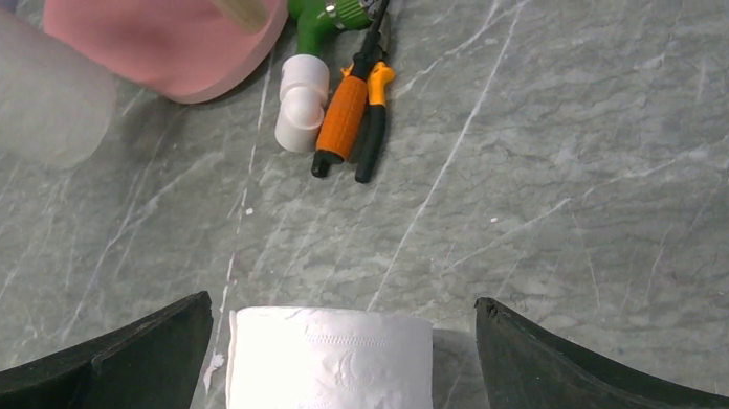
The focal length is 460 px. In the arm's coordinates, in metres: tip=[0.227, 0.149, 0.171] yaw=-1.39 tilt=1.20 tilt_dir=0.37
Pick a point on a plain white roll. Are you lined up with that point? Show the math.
Plain white roll: pixel (23, 96)
Going straight down, the gripper lands at: (461, 343)
Error right in the image: about -0.280 m
Error up in the image: about 0.180 m
Image right, in the arm's axes = (cos(yaw), sin(yaw)) = (cos(-1.39), sin(-1.39)) = (0.180, -0.984)
Image up, in the arm's axes = (-sin(yaw), cos(yaw)) = (0.984, 0.180)
Move = error right * image right + error up * image up = -0.280 * (0.180, -0.984) + 0.180 * (0.984, 0.180) = (0.127, 0.308) m
Goal = tip + move = (0.227, 0.149) + (0.127, 0.308) = (0.354, 0.457) m
Length of the move = sqrt(0.127^2 + 0.308^2) = 0.333 m
Lined up (within 0.02 m)? 0.333 >= 0.02, so no
